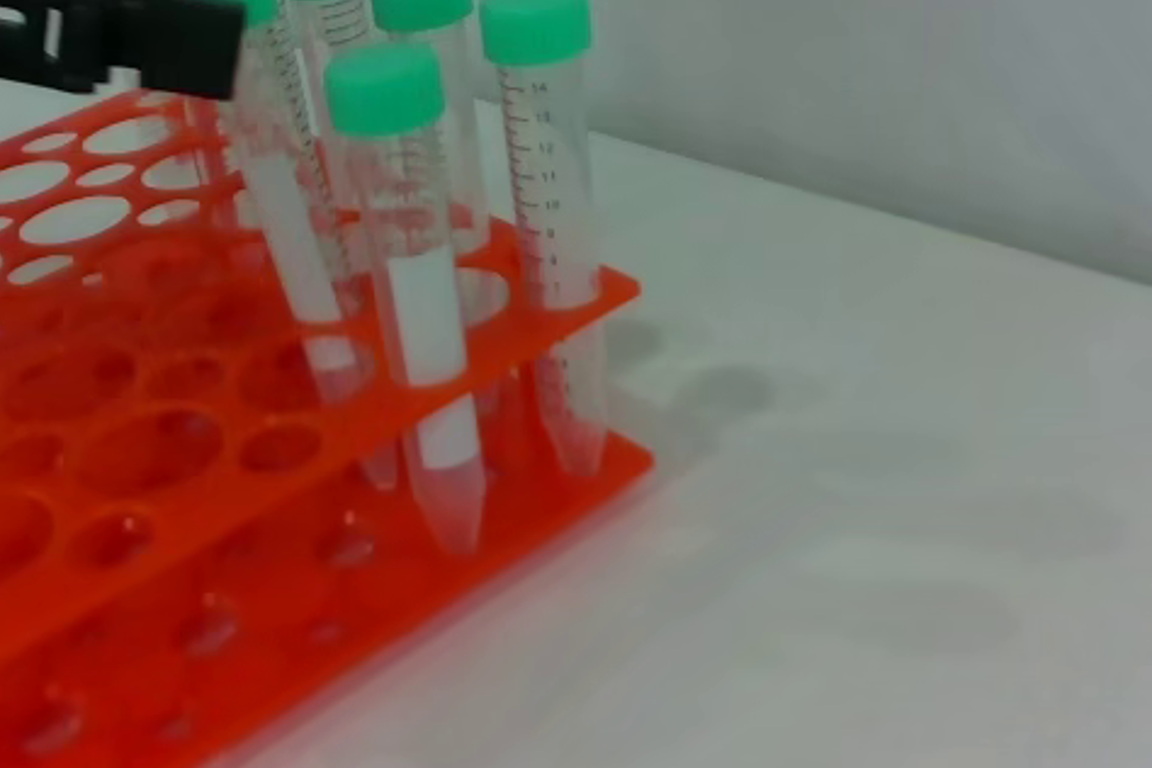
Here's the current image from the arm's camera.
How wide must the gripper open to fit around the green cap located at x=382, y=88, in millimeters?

21

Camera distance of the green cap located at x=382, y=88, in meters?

0.255

